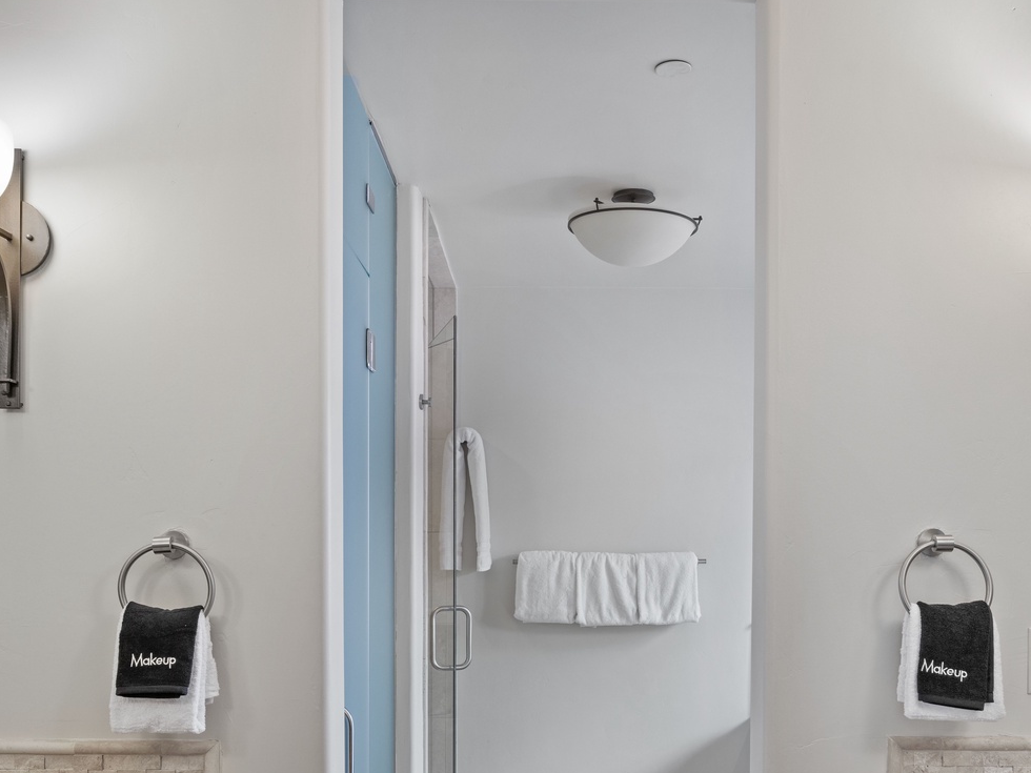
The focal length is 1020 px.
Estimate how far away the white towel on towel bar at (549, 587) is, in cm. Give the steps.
Endpoints: (545, 550), (545, 623)
True span ≈ 29.3 cm
Span in pixels = 623 - 550 = 73 px
Depth = focal length * true span / span in pixels = 1020 * 29.3 / 73 = 409.4 cm
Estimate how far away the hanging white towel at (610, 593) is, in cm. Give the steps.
Endpoints: (605, 552), (605, 625)
True span ≈ 29.8 cm
Span in pixels = 625 - 552 = 73 px
Depth = focal length * true span / span in pixels = 1020 * 29.8 / 73 = 416.4 cm
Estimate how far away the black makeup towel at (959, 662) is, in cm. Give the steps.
Endpoints: (958, 603), (959, 708)
True span ≈ 16.6 cm
Span in pixels = sqrt((959 - 958)^2 + (708 - 603)^2) = 105 px
Depth = focal length * true span / span in pixels = 1020 * 16.6 / 105 = 161.3 cm
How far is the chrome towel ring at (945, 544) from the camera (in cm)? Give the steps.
Endpoints: (898, 582), (993, 582)
True span ≈ 15.5 cm
Span in pixels = 993 - 898 = 95 px
Depth = focal length * true span / span in pixels = 1020 * 15.5 / 95 = 166.4 cm
